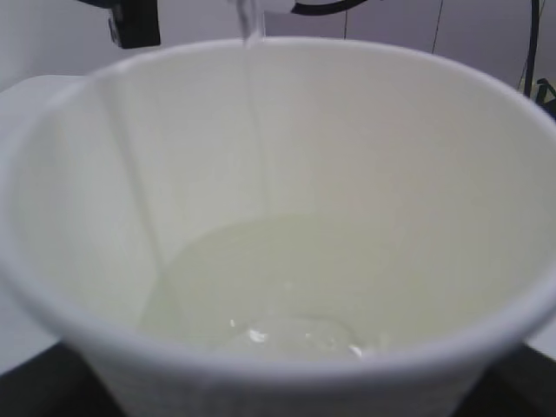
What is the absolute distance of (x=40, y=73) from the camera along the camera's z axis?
2.017ft

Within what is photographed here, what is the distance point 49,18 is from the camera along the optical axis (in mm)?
588

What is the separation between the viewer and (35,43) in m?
0.593
